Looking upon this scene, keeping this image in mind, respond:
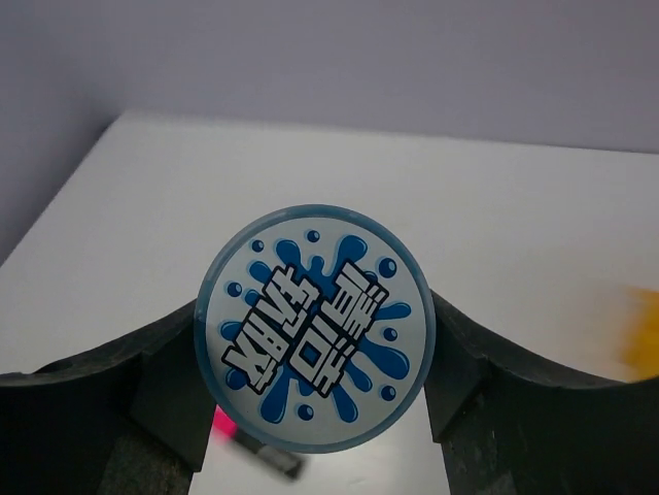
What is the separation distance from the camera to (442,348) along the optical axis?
0.113 m

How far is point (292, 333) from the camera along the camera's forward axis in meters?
0.101

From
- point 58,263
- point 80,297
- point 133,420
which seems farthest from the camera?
point 58,263

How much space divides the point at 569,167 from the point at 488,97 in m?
0.126

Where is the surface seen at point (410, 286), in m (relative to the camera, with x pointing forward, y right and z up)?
(0.102, 0.018, -0.010)

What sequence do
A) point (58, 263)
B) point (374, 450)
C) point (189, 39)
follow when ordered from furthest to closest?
point (189, 39) > point (58, 263) > point (374, 450)

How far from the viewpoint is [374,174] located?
51.9cm

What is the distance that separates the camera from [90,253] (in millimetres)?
547

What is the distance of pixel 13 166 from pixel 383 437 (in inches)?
27.03

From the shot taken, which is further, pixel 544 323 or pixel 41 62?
pixel 41 62

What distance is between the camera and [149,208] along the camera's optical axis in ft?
1.864

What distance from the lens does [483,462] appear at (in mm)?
81

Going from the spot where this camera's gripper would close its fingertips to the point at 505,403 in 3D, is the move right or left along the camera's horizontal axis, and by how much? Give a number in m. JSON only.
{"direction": "right", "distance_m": 0.035}

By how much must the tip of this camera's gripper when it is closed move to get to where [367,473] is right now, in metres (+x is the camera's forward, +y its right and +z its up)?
(0.200, 0.031, -0.180)

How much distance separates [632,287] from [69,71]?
860 millimetres

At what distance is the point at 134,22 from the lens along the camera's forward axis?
1.998 feet

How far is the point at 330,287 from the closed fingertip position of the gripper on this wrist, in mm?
49

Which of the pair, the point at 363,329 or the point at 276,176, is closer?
the point at 363,329

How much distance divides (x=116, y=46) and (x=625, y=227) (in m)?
0.788

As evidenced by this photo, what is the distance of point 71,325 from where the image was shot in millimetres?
492

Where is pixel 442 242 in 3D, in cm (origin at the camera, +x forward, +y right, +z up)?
(45.0, 11.5, 0.2)

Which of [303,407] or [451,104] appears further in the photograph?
[451,104]

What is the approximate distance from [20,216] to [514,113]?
2.505ft

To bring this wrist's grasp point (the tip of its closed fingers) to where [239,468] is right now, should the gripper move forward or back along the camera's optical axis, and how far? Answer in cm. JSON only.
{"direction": "forward", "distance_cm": 22.3}

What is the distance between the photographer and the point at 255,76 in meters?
0.609

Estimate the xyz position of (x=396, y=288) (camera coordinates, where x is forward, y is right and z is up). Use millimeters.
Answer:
(102, 15, -11)

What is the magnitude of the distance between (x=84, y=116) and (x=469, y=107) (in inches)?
25.80
